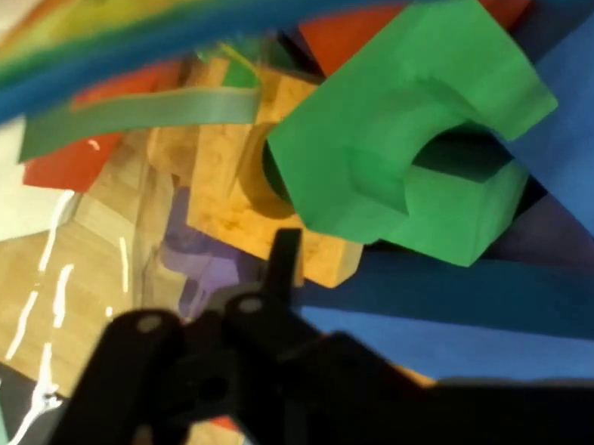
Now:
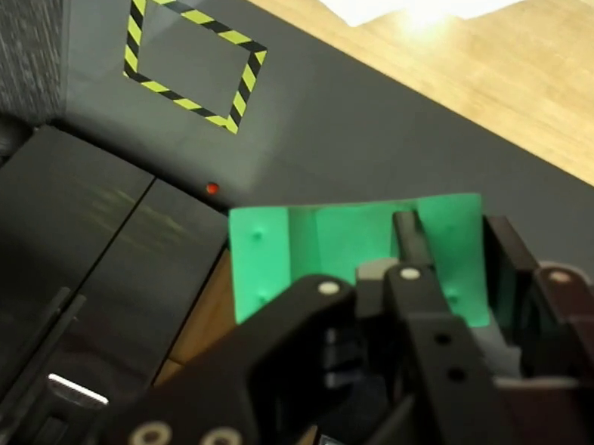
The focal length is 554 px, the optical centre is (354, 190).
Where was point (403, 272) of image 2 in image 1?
on the gripper
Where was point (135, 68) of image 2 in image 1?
out of view
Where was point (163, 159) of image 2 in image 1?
out of view
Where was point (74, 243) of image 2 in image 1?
out of view
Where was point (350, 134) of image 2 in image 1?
hidden
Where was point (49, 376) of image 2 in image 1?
out of view
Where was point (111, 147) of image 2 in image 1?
out of view
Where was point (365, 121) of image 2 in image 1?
hidden
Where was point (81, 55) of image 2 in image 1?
out of view
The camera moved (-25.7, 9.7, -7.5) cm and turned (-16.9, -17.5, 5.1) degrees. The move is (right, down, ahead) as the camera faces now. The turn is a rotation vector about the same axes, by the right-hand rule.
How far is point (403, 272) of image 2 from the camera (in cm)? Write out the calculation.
Same point in image 1: it moves with the camera, so can't triangulate
Estimated depth ~ 12.6 cm
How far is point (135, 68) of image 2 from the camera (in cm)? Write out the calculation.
Same point in image 1: out of view, so can't triangulate
Estimated depth ~ 210.9 cm
